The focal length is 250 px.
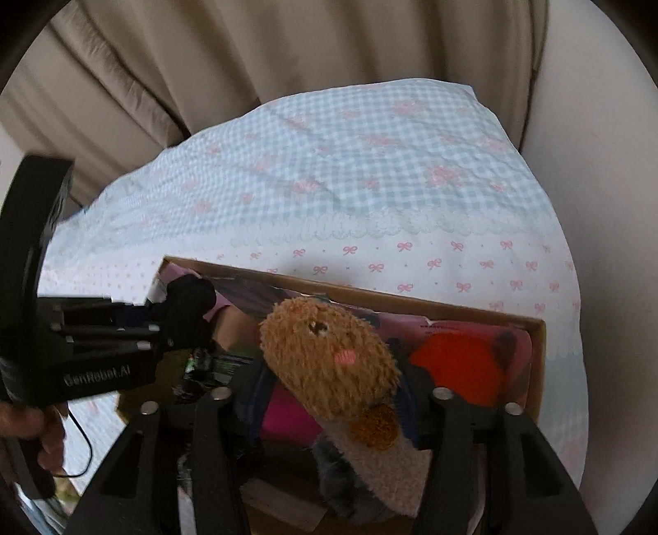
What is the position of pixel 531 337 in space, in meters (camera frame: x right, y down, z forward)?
(0.111, 0.033, 0.103)

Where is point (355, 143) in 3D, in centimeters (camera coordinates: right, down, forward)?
(3.9, -20.2, 33.9)

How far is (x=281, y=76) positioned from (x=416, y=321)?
0.686 m

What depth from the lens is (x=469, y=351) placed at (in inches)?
5.33

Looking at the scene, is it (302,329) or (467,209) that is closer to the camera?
(302,329)

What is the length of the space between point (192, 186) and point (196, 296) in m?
0.386

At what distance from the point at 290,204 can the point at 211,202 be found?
16.5 cm

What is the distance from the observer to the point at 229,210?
0.362 m

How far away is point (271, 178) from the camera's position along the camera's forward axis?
361 mm

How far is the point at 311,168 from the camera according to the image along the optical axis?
344 mm

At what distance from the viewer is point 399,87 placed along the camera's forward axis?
34.8cm

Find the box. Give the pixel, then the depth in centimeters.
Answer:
(452,309), 12.3 centimeters

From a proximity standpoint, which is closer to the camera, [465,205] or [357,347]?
[357,347]

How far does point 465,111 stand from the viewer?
1.010ft

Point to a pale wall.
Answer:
[608, 205]

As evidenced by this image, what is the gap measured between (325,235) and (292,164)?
15.2 centimetres

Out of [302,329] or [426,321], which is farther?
[426,321]

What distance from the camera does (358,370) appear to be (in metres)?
0.084

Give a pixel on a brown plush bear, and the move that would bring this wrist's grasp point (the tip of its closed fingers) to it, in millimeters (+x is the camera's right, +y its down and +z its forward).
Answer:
(329,362), offset (-1, -7, -44)

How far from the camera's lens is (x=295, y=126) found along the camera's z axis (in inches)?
15.19
